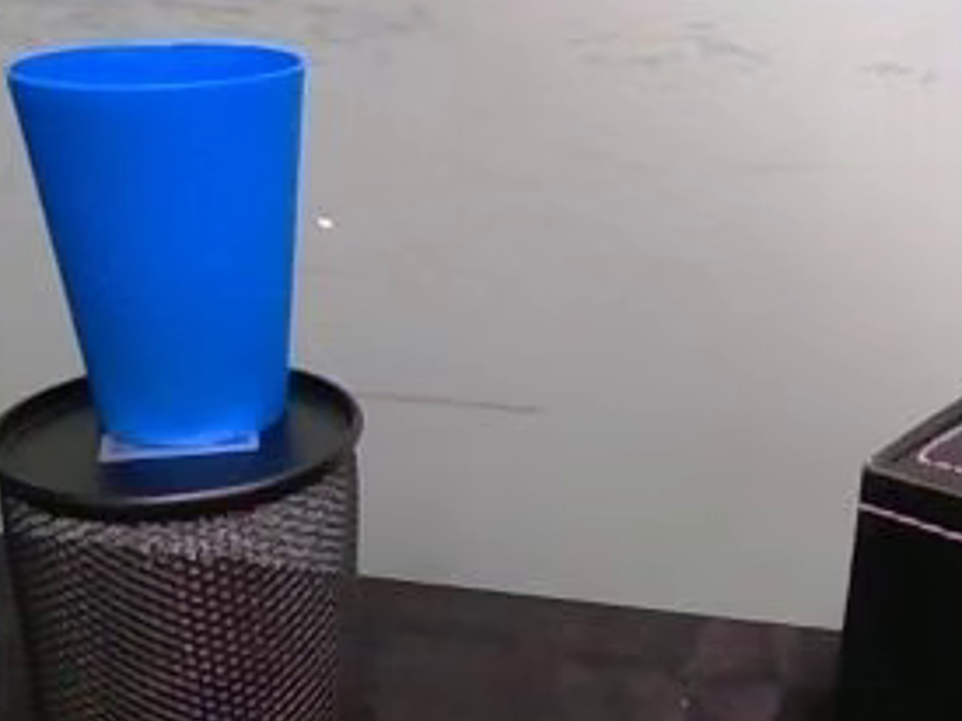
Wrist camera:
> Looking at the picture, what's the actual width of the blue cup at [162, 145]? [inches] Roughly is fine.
2in.
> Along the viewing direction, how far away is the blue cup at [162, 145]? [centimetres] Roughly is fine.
27cm.
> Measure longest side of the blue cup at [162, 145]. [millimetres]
94mm.
